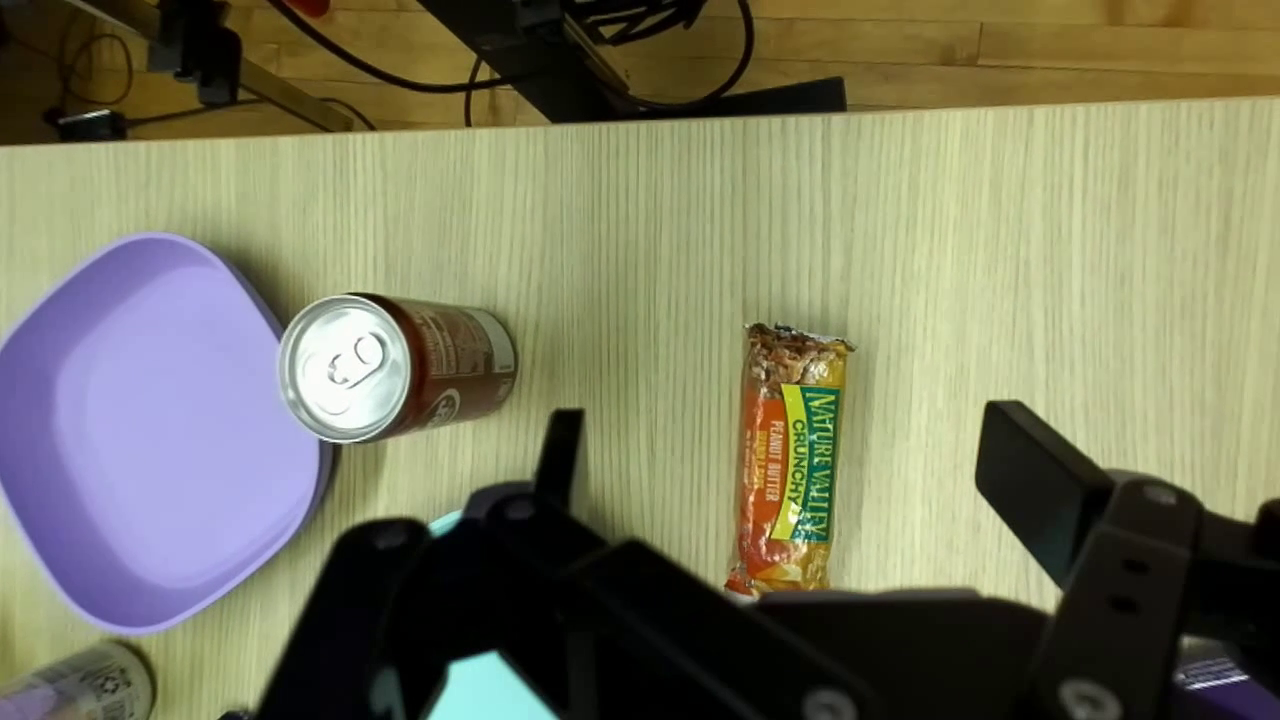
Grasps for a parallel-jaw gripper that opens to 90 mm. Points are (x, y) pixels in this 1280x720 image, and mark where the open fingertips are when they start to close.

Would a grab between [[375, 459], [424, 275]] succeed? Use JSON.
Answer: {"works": true}

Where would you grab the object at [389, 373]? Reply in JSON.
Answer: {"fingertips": [[387, 272], [393, 462]]}

